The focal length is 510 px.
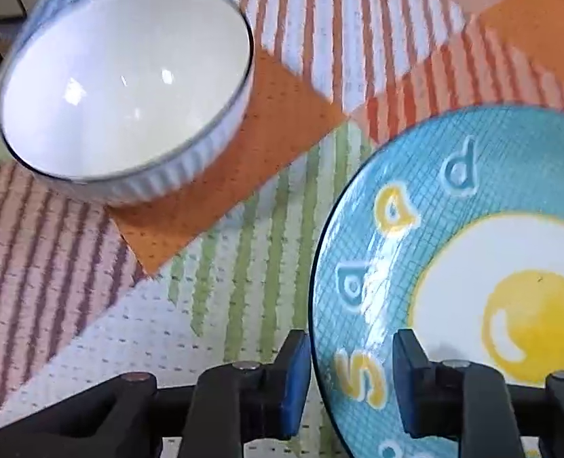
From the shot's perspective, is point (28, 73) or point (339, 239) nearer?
point (339, 239)

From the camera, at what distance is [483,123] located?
213 millimetres

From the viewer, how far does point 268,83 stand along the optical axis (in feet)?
0.88

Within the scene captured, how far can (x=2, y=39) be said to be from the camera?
4.652 feet

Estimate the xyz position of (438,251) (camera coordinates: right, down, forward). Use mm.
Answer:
(67, 10, 209)

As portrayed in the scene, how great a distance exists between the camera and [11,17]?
4.406ft

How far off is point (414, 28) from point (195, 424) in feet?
0.89

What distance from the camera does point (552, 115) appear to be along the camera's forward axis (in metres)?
0.21

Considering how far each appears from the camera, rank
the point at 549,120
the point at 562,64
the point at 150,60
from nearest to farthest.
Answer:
1. the point at 549,120
2. the point at 150,60
3. the point at 562,64

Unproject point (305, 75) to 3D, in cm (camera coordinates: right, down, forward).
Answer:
(1.2, -8.4, 26.8)

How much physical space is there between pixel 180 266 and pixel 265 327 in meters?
0.05

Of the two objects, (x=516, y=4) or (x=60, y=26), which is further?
(x=516, y=4)

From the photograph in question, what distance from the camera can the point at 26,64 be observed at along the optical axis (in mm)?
211

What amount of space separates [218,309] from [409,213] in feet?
0.30

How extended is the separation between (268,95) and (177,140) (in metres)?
0.06

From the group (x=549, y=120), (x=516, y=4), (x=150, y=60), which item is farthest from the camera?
(x=516, y=4)

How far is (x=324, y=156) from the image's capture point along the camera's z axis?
0.799 feet

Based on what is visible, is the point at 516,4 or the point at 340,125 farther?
the point at 516,4

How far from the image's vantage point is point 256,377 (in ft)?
0.34

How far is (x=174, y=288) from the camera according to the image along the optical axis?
0.22m

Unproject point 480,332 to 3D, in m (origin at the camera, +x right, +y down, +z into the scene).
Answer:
(0.080, 0.043, 0.193)

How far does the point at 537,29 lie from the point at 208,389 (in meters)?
0.30

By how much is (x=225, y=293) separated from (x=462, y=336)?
0.10 m
